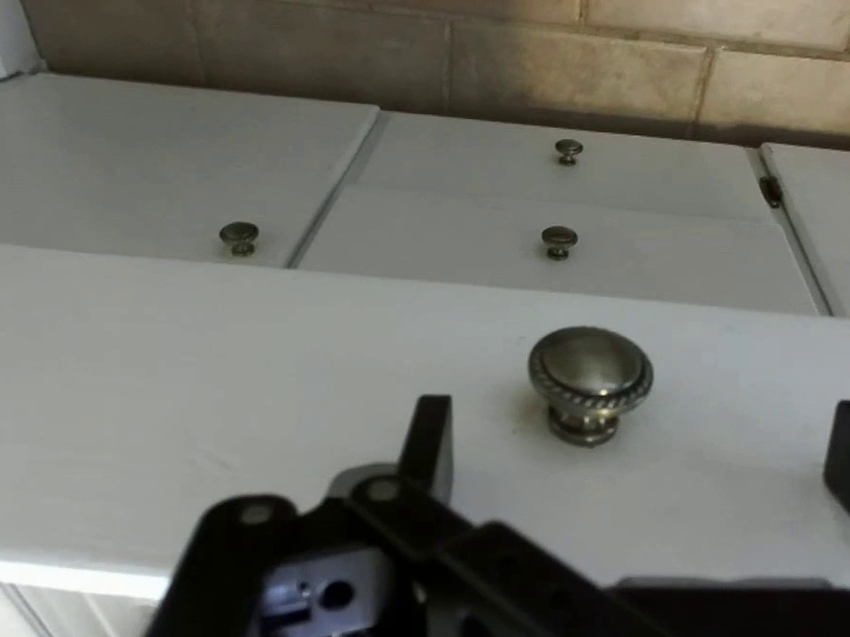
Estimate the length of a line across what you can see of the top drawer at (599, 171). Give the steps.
True size ≈ 40.1 cm
Opposite edges: (374, 149), (758, 187)
Apparent size = √((758 - 374)² + (187 - 149)²) = 386 px
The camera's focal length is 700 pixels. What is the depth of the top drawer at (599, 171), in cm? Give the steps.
Distance from the camera = focal length × true size / apparent size = 700 × 40.1 / 386 = 72.7 cm
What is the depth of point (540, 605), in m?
0.083
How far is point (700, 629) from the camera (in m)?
0.087
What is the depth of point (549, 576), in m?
0.088
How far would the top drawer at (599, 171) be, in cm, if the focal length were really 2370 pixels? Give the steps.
Distance from the camera = focal length × true size / apparent size = 2370 × 40.1 / 386 = 246.2 cm
